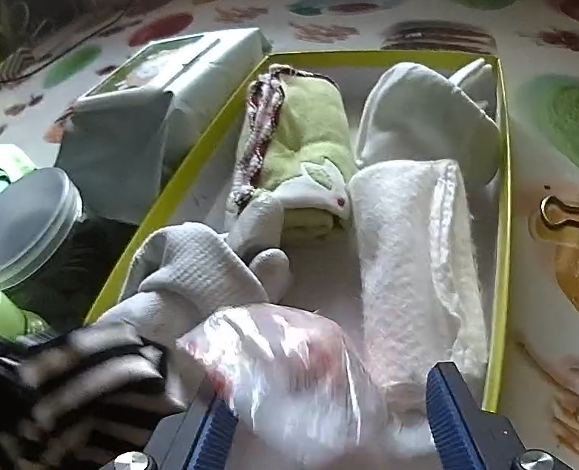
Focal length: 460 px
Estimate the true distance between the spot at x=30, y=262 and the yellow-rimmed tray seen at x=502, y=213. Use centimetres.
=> Straight line: 19.9 cm.
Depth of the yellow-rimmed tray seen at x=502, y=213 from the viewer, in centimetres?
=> About 16.7 cm from the camera.
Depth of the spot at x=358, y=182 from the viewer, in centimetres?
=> Close to 19.1 cm.
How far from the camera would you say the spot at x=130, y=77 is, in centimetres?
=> I'd say 24.3 cm.
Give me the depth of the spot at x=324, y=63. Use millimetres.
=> I'd say 282 mm.
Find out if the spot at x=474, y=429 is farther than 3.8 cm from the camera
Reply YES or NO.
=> YES
